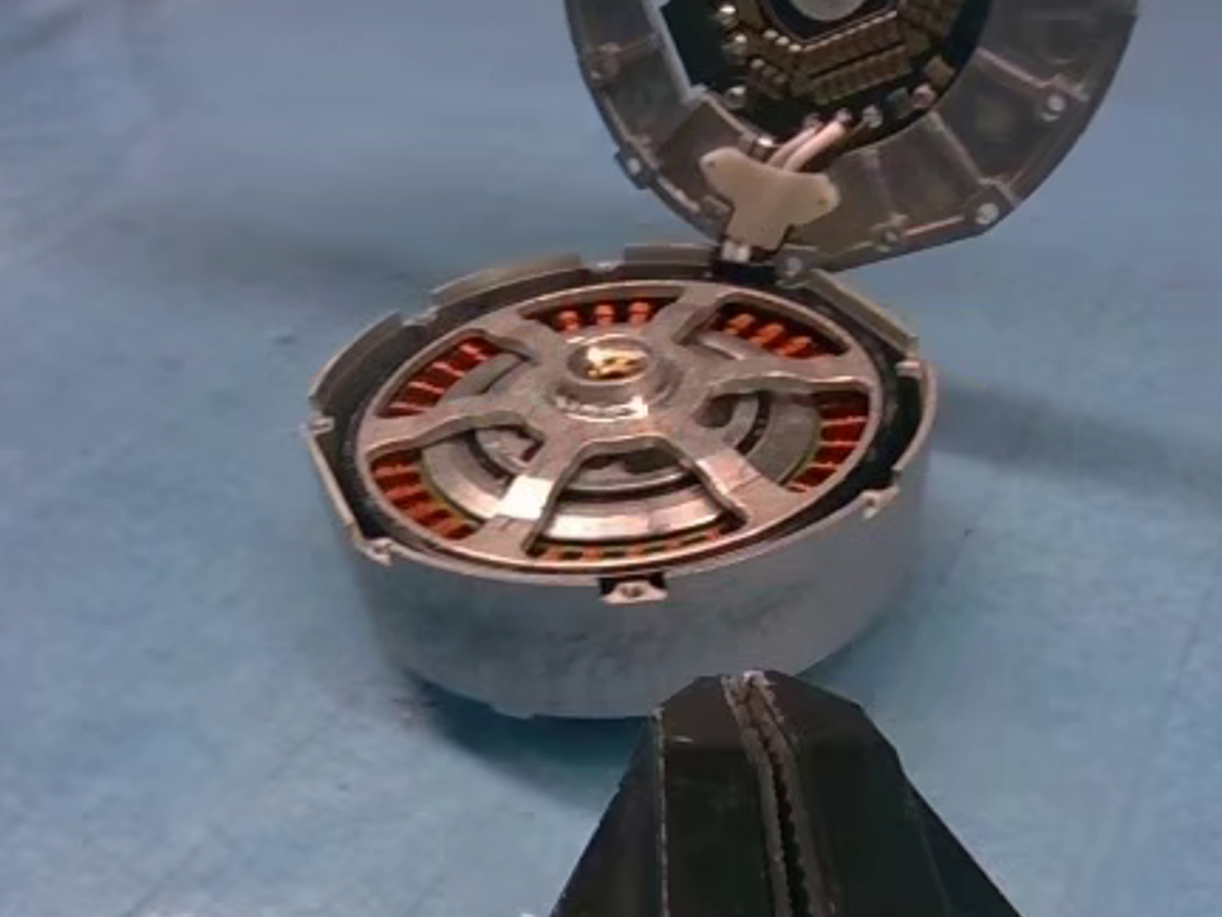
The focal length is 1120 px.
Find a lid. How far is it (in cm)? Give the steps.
Pixel: (847, 83)
Edges: (592, 87), (1104, 87)
Apparent size = 1104 - 592 = 512 px
Actual size ≈ 8.5 cm
Distance = focal length × actual size / apparent size = 1120 × 8.5 / 512 = 18.6 cm
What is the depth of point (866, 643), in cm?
17.9
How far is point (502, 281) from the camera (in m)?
0.205
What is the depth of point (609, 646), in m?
0.147
